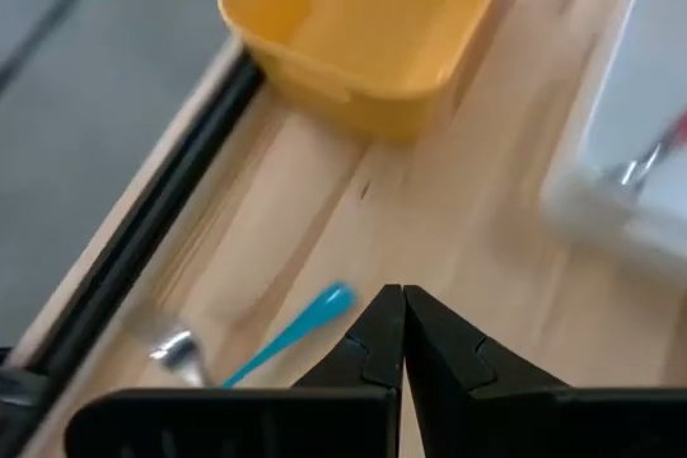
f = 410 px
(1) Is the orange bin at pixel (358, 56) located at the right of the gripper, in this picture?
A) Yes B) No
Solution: B
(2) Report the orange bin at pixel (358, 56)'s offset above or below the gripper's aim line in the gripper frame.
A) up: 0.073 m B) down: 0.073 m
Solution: A
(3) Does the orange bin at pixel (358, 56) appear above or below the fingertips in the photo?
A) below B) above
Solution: B
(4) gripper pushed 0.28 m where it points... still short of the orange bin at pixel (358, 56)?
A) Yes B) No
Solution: B
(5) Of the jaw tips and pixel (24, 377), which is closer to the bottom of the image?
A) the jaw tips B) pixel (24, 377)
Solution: B
